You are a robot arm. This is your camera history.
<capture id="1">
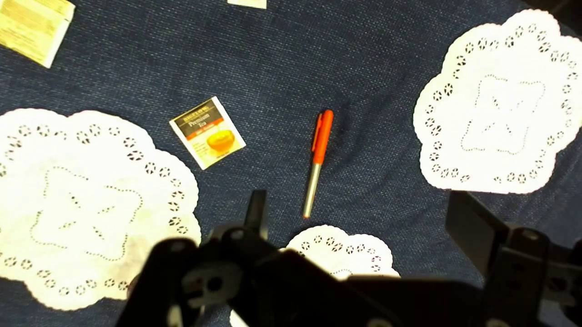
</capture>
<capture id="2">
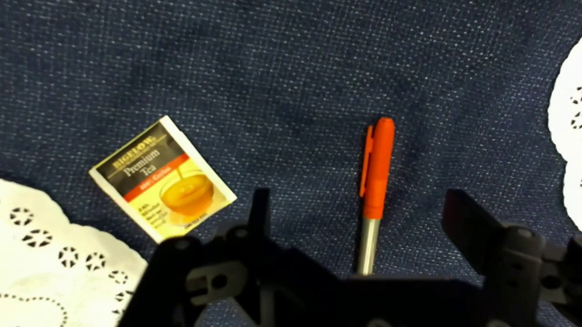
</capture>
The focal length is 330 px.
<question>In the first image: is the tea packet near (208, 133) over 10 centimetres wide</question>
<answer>no</answer>
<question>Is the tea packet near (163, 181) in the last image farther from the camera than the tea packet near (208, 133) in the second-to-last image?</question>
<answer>no</answer>
